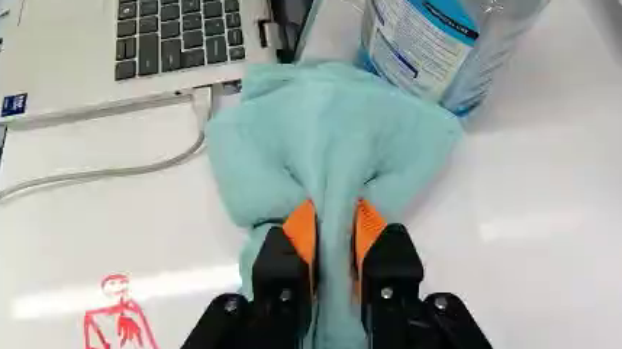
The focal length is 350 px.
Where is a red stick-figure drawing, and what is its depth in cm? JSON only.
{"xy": [119, 336], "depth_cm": 21.0}
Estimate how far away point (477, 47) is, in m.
0.178
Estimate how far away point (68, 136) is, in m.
0.264
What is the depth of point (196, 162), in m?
0.254
